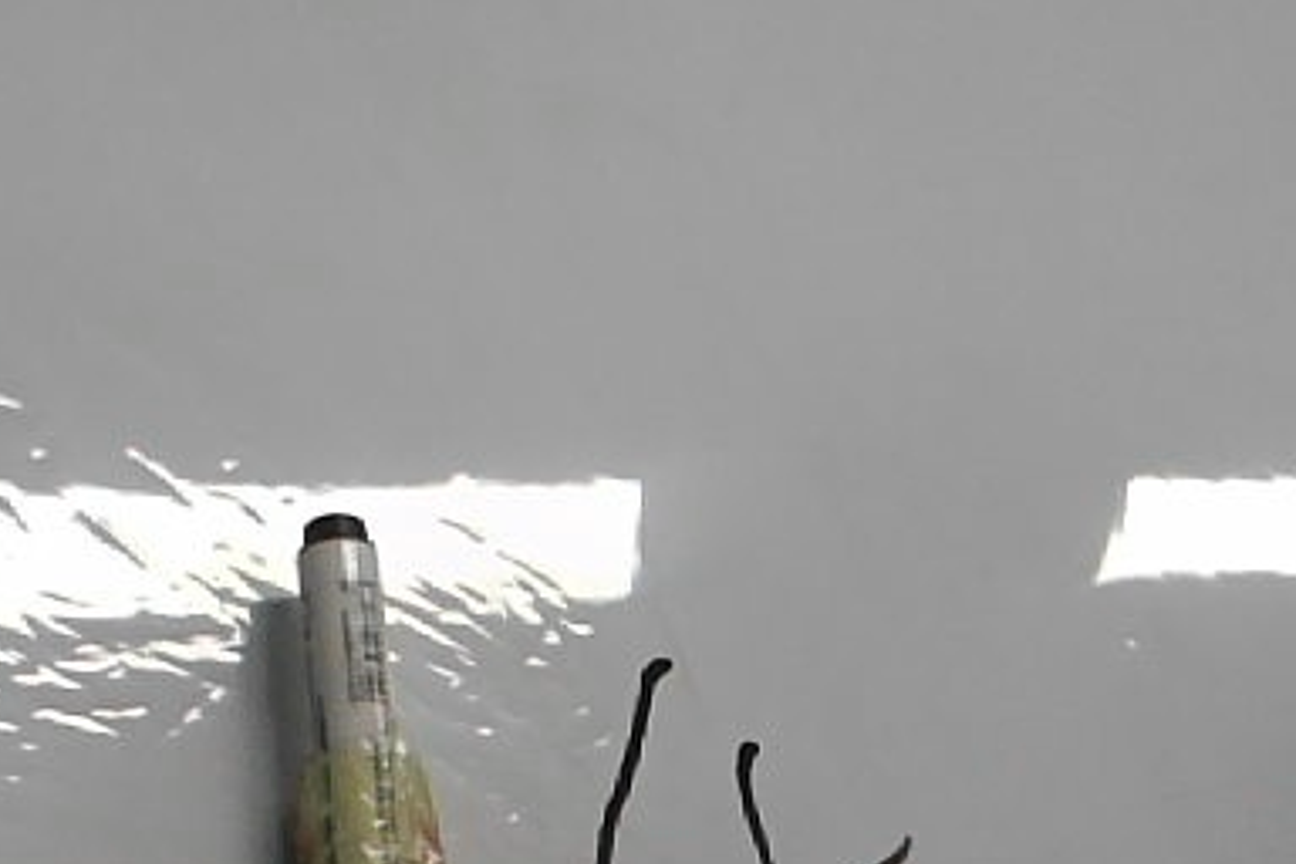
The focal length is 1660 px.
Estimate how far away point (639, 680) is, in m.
0.364
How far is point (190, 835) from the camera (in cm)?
31.8
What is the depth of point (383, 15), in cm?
39.7
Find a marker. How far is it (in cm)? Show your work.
Position in the image: (369, 825)
Opposite edges: (299, 810), (426, 789)
Span in the image = √((426 − 299)² + (810 − 789)²) = 129 px
Actual span ≈ 2.4 cm
Depth = focal length × actual span ÷ span in the image = 1660 × 2.4 ÷ 129 = 30.9 cm
